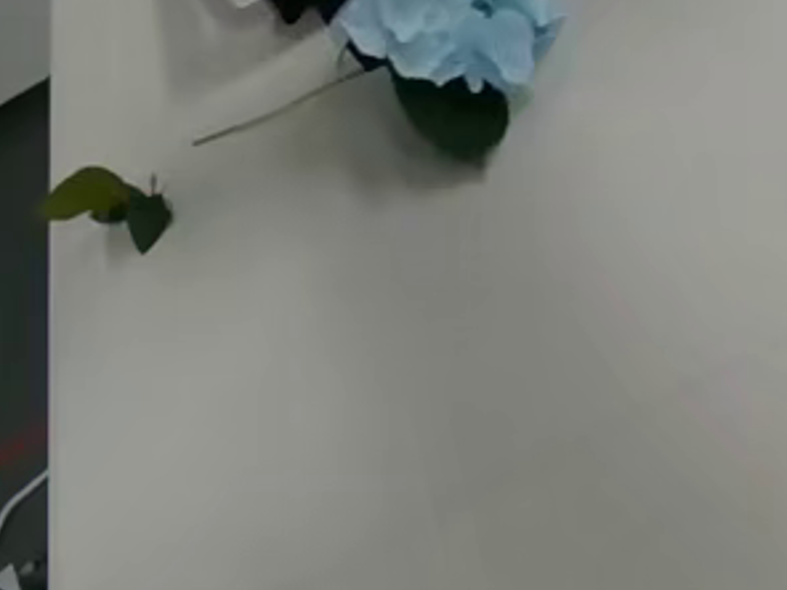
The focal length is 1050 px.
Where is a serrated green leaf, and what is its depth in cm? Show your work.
Pixel: (97, 192)
Edges: (48, 195), (130, 190)
Span in the image = sqrt((130 - 48)^2 + (195 - 190)^2) = 82 px
Physical span: about 5.7 cm
Depth = focal length * physical span / span in the image = 1050 * 5.7 / 82 = 73.0 cm
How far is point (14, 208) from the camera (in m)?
2.484
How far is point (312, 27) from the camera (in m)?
0.826
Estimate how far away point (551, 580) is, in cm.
47.3
